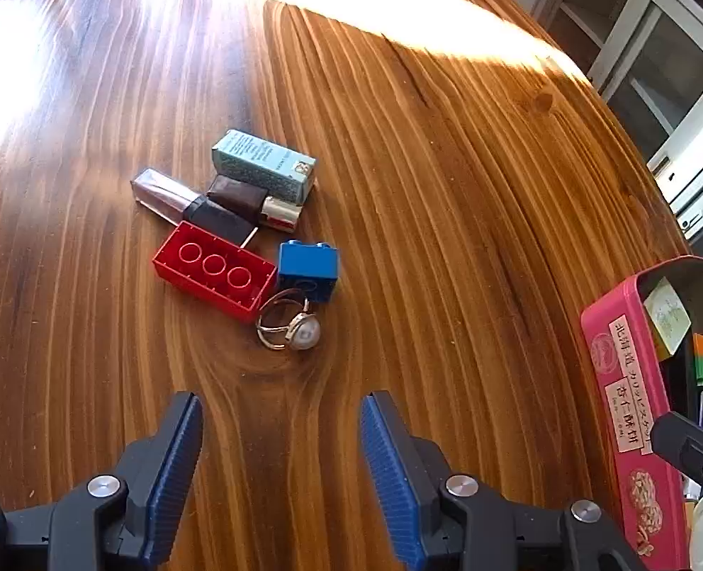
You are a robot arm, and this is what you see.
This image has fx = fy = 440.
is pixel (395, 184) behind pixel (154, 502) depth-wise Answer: yes
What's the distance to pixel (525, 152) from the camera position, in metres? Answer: 0.361 m
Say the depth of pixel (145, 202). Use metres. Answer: 0.250 m
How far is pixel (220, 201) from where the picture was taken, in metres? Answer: 0.252 m
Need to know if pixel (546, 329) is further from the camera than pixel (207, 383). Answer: yes
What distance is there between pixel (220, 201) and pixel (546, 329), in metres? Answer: 0.231 m
